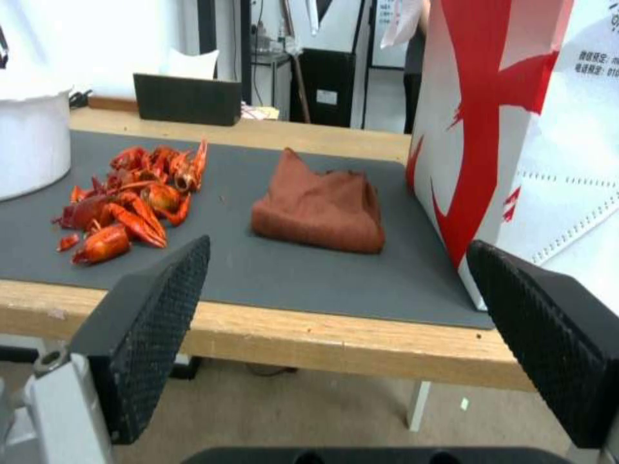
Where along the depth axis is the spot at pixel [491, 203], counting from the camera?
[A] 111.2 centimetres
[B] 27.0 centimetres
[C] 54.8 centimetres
B
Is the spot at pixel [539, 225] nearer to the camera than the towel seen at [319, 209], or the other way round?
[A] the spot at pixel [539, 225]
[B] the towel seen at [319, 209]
A
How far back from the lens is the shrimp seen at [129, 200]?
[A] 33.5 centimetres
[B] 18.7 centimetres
A
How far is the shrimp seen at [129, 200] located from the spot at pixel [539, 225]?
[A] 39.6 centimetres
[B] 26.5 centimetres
A
